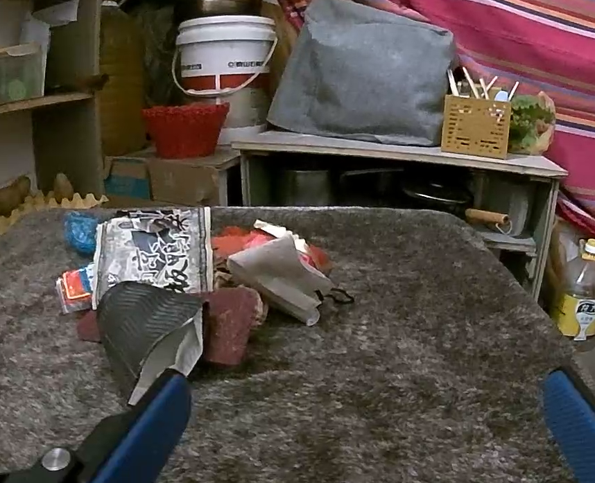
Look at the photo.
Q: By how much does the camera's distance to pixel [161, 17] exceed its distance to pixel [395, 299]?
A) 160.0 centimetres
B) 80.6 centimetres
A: B
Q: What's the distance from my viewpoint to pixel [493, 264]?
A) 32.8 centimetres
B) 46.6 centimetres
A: B
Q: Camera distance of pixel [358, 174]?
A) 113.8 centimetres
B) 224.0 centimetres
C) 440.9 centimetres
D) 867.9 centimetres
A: A
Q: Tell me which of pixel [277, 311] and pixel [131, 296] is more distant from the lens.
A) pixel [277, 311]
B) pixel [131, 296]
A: A
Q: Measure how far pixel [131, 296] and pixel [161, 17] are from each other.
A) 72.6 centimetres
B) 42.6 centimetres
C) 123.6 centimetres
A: C
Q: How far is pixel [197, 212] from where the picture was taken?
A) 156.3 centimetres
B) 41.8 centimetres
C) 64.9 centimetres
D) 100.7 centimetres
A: B
